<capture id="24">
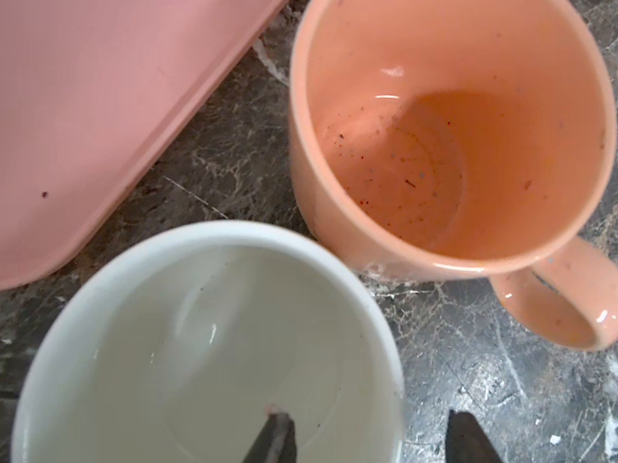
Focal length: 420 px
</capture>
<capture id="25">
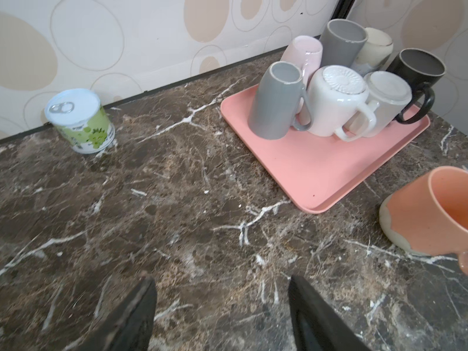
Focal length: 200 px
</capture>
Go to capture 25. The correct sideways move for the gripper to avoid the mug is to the left.
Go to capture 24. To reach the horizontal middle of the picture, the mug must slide left.
